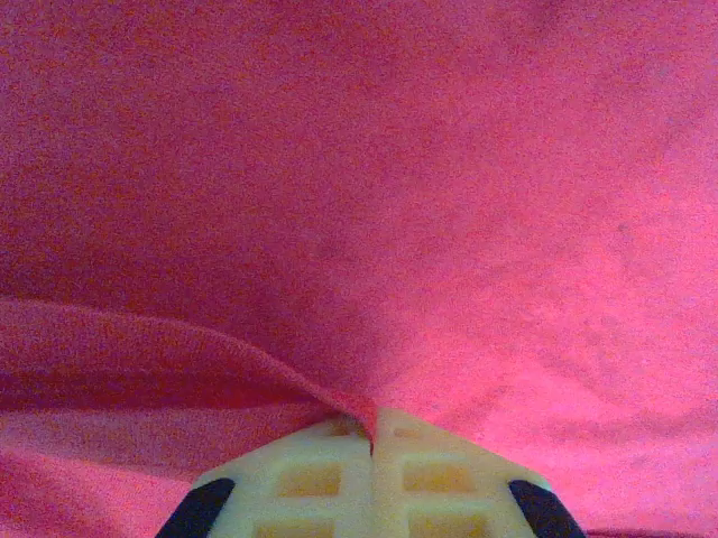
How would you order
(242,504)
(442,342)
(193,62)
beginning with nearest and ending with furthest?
(242,504) → (193,62) → (442,342)

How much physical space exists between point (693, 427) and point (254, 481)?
194 mm

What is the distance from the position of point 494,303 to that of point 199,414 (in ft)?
0.273

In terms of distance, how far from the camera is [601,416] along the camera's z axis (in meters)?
0.162

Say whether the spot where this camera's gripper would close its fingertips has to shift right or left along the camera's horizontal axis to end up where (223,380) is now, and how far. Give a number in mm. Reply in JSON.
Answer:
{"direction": "left", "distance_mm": 37}

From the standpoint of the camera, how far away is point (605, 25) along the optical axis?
9.2 centimetres

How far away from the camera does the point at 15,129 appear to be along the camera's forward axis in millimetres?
80

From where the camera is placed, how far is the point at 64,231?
9.0cm

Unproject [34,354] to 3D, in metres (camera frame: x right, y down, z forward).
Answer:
(-0.075, 0.019, 0.098)

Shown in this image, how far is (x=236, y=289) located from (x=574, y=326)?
0.330 ft

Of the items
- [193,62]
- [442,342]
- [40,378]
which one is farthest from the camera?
[442,342]

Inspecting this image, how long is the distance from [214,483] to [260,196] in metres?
0.057

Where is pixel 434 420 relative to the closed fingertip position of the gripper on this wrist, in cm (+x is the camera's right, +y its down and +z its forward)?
(2.2, 1.4, 5.0)

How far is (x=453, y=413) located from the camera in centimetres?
14.3

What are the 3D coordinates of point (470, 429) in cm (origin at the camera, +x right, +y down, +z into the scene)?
(3.6, 5.5, 15.0)

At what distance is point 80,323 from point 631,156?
137 millimetres

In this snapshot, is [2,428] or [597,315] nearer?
[2,428]

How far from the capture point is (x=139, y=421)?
0.110 m

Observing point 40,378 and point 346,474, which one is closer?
point 346,474

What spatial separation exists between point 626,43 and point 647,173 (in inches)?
1.34

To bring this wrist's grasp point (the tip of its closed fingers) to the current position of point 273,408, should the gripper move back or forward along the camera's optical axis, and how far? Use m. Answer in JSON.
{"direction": "forward", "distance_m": 0.018}

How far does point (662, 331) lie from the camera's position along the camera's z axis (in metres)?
0.144

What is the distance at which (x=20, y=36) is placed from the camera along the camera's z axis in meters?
0.073

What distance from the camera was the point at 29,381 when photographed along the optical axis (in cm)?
10.1

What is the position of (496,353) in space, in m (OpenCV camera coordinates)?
(0.040, 0.026, 0.134)

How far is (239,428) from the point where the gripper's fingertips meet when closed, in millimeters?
39

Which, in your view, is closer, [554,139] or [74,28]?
[74,28]
